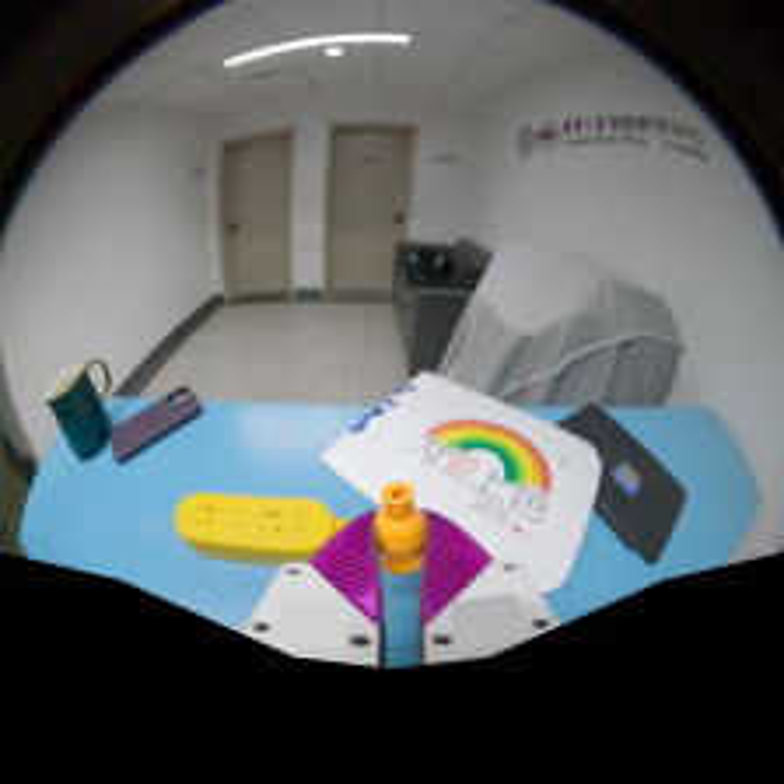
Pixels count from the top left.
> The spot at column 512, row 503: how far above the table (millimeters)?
15 millimetres
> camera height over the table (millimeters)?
265 millimetres
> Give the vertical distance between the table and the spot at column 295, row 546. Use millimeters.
31 millimetres
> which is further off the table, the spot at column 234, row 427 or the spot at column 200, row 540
The spot at column 200, row 540
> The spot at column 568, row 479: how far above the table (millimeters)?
19 millimetres
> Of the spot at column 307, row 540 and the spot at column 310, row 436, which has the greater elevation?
The spot at column 307, row 540
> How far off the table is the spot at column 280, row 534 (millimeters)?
31 millimetres
